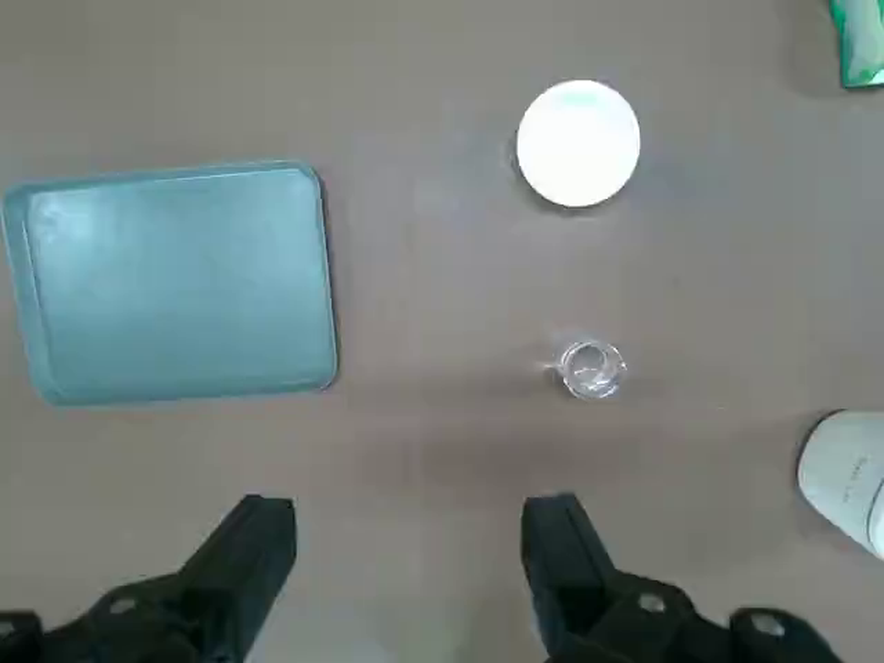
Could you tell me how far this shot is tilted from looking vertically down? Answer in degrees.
7

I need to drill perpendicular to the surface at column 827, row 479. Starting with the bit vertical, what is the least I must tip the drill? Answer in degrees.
84

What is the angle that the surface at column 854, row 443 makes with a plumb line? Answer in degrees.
6

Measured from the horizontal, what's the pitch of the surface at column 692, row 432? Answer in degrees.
0

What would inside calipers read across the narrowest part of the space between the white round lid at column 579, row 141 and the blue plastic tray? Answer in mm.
209

